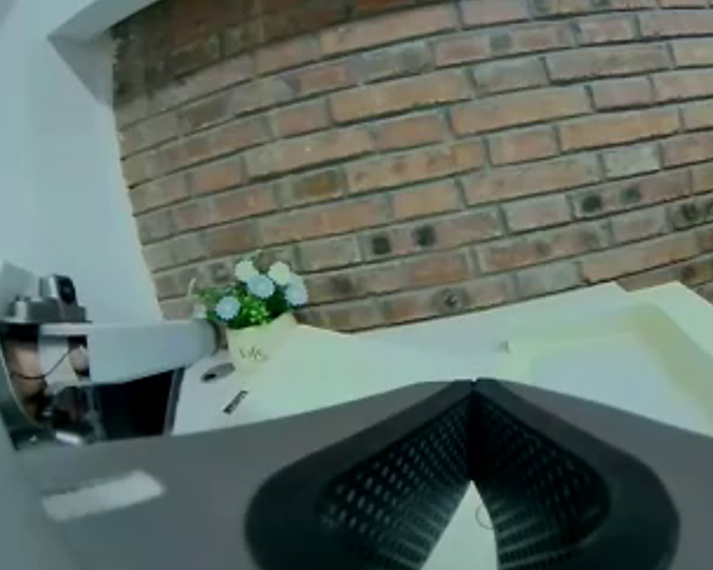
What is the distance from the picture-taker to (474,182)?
1.739ft

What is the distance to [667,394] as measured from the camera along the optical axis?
264 millimetres

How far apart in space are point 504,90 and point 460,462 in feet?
1.789

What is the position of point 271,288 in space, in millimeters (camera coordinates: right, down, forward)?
(-128, 7, 564)

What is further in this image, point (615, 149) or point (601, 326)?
point (615, 149)

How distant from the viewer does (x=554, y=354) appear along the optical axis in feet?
1.330

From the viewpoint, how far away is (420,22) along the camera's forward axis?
470 mm

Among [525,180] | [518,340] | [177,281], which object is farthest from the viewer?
[177,281]

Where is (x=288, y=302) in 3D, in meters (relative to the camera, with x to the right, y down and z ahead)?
(-0.108, 0.029, 0.597)

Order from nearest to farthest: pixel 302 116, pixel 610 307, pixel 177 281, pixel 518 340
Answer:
pixel 610 307 < pixel 518 340 < pixel 302 116 < pixel 177 281

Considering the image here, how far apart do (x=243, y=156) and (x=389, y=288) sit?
34.8 centimetres

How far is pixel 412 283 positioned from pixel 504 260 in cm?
16.2

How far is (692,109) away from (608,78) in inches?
6.92

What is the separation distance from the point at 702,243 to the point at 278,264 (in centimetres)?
74.3

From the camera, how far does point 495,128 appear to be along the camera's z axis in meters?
0.493

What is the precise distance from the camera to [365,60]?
0.516 meters

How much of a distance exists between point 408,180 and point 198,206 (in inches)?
15.93

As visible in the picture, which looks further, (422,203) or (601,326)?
(422,203)

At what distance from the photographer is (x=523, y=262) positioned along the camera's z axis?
0.550m

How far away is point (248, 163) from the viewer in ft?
2.064

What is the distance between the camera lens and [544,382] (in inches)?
14.52

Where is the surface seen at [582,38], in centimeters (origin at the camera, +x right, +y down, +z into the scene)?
(34.3, -39.2, 40.0)

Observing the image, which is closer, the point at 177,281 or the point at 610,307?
the point at 610,307
